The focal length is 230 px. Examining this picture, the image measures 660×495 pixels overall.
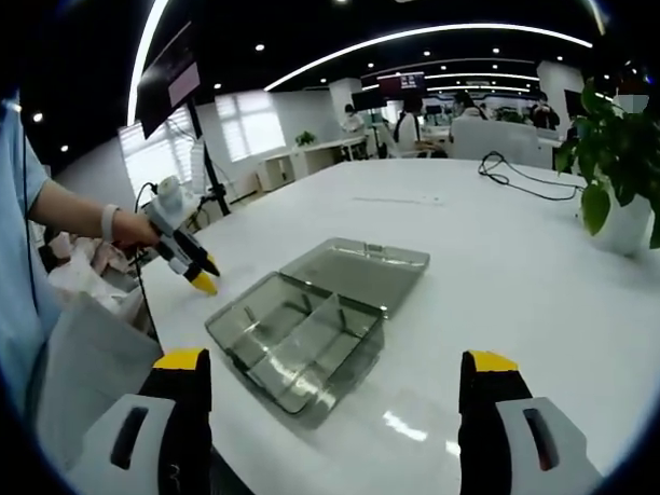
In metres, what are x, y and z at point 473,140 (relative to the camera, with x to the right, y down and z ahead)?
(0.674, -0.510, 0.833)

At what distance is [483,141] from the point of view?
80.5 cm

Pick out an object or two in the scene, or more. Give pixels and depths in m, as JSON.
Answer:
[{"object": "box", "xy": [298, 333], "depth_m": 0.184}]

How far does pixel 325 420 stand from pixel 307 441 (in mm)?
25

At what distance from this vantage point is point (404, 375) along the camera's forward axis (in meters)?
0.170

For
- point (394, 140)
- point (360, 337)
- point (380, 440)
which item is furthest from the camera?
point (394, 140)

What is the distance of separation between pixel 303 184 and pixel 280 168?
13.617 feet

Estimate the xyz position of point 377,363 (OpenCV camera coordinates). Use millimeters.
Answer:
(44, 108, 188)

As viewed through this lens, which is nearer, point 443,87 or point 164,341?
point 164,341

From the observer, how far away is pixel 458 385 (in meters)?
0.143

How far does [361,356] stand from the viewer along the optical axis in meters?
0.170

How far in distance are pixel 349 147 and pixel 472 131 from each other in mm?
3134

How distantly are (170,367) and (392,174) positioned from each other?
86.3 centimetres

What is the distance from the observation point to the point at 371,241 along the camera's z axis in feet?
1.295

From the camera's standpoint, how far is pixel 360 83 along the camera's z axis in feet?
15.166

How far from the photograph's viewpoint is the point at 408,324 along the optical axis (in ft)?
0.723

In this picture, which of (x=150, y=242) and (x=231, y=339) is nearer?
(x=231, y=339)

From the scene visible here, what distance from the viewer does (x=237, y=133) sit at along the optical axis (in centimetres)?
431.9
